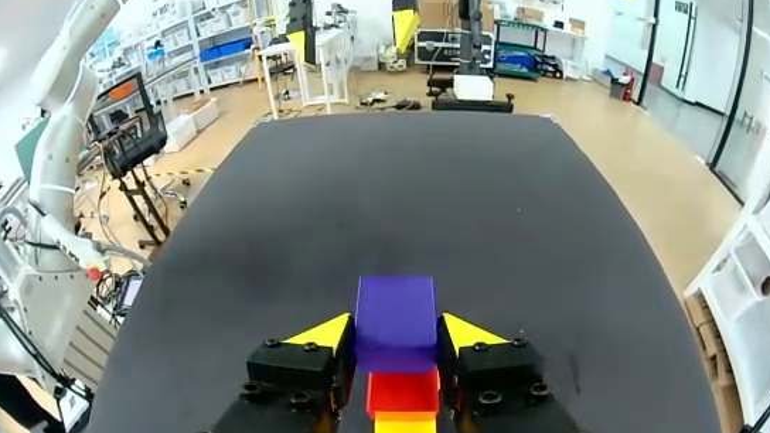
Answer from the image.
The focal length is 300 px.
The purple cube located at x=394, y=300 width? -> I'd put it at 2.7 cm.
